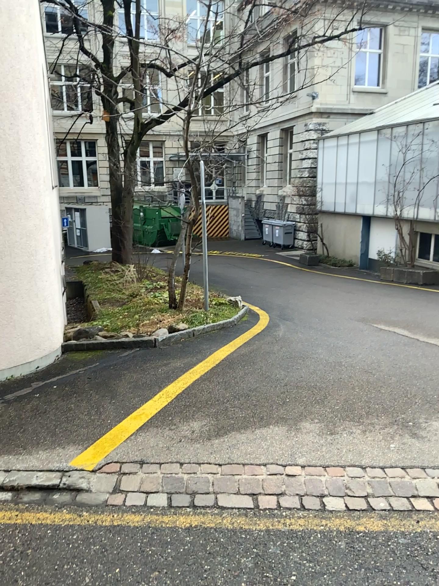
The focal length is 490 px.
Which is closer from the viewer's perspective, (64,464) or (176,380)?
(64,464)

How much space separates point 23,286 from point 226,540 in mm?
2820

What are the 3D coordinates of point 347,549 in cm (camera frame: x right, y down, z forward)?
(58, 118, 219)

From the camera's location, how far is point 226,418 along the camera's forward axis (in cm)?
342

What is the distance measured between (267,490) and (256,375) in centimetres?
185

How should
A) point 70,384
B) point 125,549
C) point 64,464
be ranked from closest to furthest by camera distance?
point 125,549 < point 64,464 < point 70,384

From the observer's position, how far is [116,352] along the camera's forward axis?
497 cm

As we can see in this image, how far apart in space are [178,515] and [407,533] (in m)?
1.10

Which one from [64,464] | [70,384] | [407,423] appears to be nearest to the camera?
[64,464]

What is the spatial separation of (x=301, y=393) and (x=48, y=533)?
2234 mm

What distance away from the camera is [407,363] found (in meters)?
4.75

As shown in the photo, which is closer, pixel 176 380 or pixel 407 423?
pixel 407 423

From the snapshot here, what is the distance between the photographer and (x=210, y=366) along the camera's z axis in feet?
15.0

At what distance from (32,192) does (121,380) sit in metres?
1.85

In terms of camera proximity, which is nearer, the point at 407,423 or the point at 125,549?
the point at 125,549

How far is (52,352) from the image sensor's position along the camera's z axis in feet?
15.1

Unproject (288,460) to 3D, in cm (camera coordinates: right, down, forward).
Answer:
(41, 102, 286)

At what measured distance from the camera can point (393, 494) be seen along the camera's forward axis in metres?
2.55

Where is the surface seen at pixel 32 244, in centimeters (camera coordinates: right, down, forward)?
(-165, -37, 429)

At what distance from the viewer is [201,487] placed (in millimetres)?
2596

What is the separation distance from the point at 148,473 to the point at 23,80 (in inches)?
137

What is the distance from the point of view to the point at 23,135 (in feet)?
13.8

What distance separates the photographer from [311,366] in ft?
15.2
